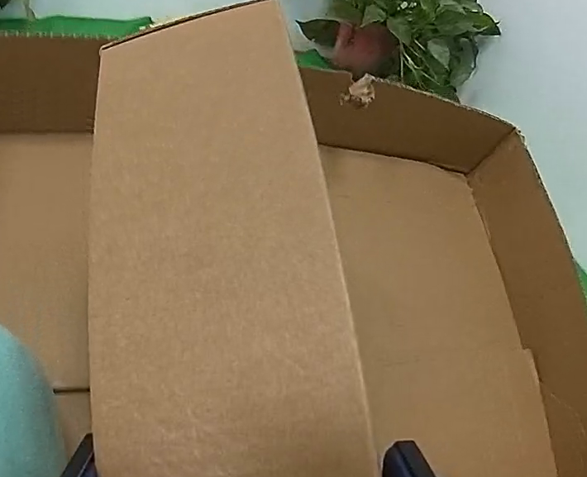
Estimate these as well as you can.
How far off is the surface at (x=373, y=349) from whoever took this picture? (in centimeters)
31.7
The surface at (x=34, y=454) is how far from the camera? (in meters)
0.136
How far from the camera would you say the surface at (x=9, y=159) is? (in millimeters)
272
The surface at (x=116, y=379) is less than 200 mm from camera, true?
Yes.
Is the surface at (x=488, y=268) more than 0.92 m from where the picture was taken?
No.
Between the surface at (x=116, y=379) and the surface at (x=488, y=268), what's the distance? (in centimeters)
36.9
